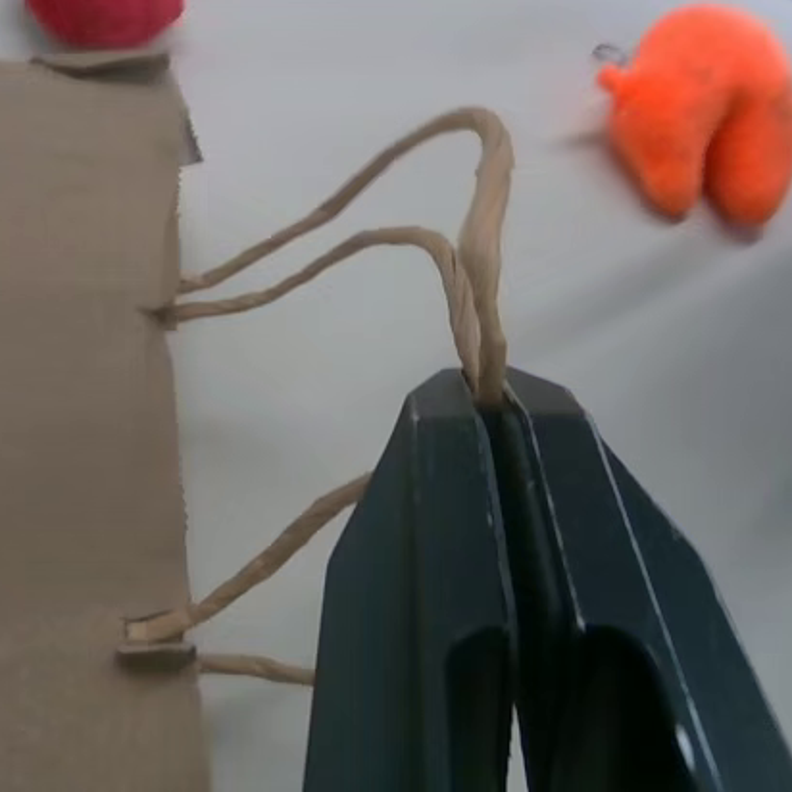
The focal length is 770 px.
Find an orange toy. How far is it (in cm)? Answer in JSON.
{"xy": [708, 118], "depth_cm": 33.8}
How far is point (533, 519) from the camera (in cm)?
6.7
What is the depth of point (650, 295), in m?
0.31
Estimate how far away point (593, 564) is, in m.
0.06
